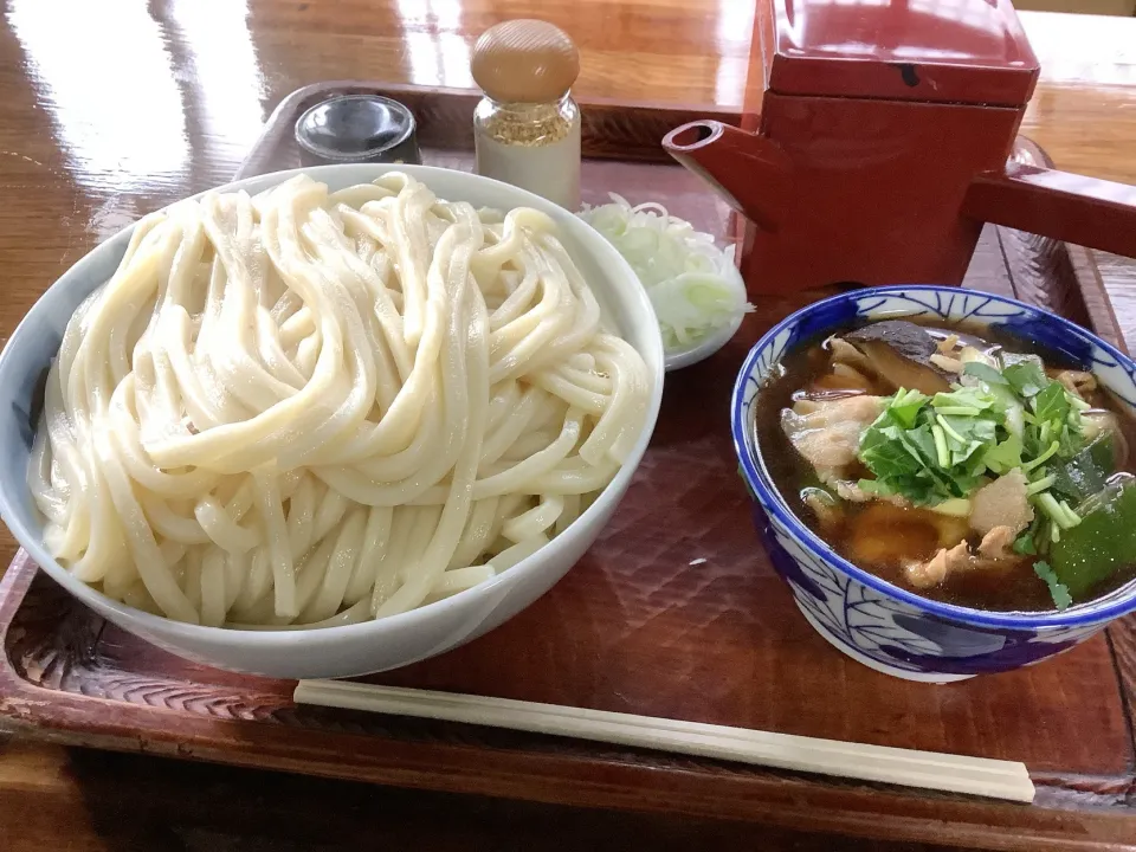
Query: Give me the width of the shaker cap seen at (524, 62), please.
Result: 4.2 cm
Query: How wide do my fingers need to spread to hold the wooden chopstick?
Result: 0.9 cm
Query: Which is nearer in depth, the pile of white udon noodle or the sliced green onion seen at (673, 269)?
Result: the pile of white udon noodle
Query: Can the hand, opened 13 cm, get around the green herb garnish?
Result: yep
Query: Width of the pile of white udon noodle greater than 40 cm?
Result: nope
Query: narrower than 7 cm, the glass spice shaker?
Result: yep
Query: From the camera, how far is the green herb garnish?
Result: 33.8 cm
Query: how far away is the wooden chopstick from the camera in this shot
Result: 33.5 cm
